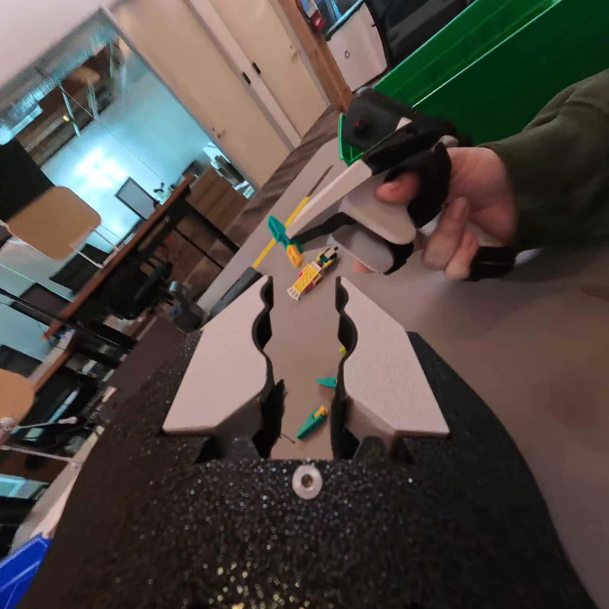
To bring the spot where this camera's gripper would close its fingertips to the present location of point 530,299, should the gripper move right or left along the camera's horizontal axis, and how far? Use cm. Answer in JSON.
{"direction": "right", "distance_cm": 17.1}

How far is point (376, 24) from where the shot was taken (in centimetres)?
161.1

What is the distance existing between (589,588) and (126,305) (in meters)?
2.653

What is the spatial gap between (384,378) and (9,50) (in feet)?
14.493

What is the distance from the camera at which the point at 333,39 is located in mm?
3533

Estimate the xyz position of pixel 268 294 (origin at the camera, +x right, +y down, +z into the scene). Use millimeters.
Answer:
(-17, -5, 120)

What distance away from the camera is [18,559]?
9.80 inches

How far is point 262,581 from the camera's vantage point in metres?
0.039

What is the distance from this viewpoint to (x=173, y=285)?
548mm

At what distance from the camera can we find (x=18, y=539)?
0.512 meters

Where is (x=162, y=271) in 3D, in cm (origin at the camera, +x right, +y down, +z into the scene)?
(-124.0, -28.6, 222.7)

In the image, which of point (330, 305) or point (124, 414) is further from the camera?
point (330, 305)

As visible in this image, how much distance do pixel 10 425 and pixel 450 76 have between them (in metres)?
0.872

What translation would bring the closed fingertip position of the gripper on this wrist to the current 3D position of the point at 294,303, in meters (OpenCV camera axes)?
(-0.016, 0.013, 0.238)

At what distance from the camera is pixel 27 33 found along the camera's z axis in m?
2.470

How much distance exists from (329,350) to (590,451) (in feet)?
0.656

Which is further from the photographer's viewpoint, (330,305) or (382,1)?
(382,1)

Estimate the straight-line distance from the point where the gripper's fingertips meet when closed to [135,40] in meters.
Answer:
4.578

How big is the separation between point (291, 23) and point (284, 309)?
3.792 metres

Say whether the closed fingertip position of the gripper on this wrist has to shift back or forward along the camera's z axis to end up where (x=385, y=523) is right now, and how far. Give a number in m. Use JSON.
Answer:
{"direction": "back", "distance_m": 0.108}

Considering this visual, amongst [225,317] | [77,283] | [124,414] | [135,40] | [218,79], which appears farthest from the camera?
[218,79]

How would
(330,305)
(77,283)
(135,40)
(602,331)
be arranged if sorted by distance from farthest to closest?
(135,40)
(77,283)
(330,305)
(602,331)

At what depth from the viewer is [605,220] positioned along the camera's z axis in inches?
6.67

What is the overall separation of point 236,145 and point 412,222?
445.1 cm

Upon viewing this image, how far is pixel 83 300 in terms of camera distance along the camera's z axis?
1402 millimetres

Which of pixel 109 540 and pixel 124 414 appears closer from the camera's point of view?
pixel 109 540

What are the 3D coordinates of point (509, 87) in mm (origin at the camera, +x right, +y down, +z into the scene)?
(206, -217, 256)
